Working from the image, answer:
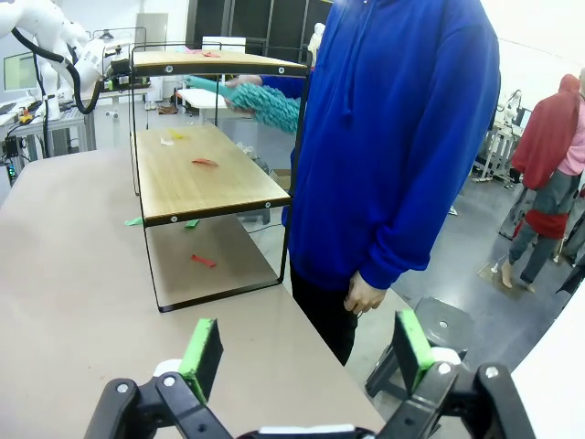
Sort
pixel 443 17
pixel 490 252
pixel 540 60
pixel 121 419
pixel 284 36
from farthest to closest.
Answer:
pixel 284 36 > pixel 540 60 > pixel 490 252 > pixel 443 17 > pixel 121 419

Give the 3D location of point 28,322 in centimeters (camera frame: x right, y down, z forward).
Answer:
(-40.8, 14.5, 37.6)

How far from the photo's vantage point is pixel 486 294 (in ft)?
5.999

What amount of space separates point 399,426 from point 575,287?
7.053 feet

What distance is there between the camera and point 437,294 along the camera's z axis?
180.3 centimetres

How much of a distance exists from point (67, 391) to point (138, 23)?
6.049 meters

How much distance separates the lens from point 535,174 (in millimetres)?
1631

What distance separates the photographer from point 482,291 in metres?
1.853

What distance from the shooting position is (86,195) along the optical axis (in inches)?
28.17

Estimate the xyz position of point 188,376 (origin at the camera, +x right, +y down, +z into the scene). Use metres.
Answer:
(-0.035, 0.050, 0.099)

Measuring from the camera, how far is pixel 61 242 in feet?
1.797

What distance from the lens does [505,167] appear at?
4032 millimetres

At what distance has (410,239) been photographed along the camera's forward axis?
484mm

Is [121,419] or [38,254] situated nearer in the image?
[121,419]

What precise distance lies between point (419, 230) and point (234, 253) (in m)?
0.331

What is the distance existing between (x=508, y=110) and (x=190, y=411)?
15.191 ft

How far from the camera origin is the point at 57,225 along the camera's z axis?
593mm

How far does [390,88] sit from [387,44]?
0.223 feet

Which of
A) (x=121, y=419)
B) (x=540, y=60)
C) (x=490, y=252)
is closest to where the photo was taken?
(x=121, y=419)

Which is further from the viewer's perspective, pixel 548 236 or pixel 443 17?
pixel 548 236

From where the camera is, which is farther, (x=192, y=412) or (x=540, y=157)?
(x=540, y=157)

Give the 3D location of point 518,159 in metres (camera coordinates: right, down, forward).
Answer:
(1.456, -0.443, 1.744)

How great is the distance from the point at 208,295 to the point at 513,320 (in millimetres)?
1914
